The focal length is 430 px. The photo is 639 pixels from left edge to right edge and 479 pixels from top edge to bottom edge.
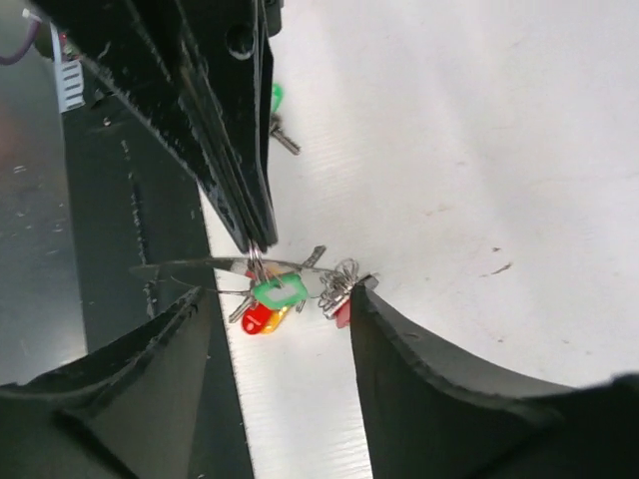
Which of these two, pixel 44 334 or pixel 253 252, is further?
pixel 44 334

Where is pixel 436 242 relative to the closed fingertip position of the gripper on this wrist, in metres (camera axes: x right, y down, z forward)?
(0.110, -0.016, 0.217)

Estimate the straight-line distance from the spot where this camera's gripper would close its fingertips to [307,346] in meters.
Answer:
0.22

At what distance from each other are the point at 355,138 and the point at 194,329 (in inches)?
11.86

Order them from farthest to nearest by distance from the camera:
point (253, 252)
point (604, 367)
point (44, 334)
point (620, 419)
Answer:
point (44, 334) → point (604, 367) → point (253, 252) → point (620, 419)

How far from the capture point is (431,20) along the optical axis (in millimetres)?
409

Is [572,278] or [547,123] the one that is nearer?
[572,278]

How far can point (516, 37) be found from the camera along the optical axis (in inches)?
15.78

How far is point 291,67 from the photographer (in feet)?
1.34

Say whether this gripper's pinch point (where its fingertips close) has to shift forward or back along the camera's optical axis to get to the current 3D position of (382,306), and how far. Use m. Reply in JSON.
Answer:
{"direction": "back", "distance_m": 0.029}

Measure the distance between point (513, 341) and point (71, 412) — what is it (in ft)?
1.15

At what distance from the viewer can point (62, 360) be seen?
0.37 metres

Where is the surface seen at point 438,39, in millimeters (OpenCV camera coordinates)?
(108, -183, 405)

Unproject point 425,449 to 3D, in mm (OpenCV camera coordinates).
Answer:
(18, 35, 73)

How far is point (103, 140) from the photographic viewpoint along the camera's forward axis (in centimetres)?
40.7

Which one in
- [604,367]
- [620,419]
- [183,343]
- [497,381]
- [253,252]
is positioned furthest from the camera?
[604,367]

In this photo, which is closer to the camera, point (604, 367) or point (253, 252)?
point (253, 252)

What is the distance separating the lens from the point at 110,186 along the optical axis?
1.301 ft

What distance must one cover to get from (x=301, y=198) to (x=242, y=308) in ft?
0.36

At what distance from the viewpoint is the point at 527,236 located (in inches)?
14.28

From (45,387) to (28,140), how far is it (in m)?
0.45

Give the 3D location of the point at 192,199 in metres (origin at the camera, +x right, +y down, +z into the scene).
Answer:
(-0.118, -0.037, 0.390)

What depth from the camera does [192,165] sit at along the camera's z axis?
0.435 feet

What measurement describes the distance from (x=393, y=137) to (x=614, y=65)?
0.20 meters

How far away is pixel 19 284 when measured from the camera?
1.255ft

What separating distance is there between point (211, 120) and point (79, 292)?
0.33 metres

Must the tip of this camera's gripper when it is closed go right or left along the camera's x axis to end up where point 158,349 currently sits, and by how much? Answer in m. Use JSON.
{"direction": "left", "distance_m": 0.019}
